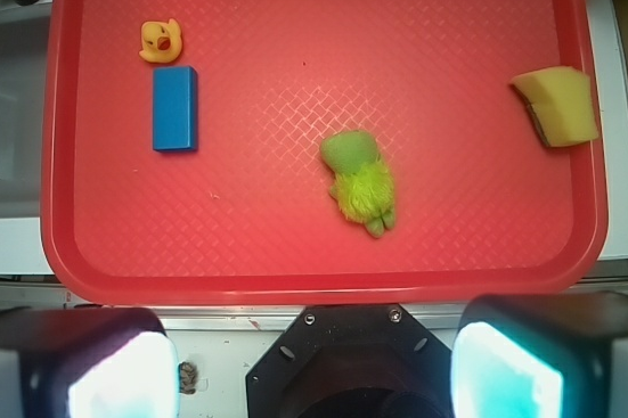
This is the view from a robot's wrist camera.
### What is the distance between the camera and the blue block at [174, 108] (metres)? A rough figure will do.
0.27

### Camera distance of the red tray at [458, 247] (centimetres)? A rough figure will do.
27

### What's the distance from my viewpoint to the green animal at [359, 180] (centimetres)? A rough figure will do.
25

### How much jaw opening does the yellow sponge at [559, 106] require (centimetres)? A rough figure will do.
4

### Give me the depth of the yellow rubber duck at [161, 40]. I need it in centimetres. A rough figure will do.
27

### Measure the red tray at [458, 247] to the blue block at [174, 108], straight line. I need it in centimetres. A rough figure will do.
23

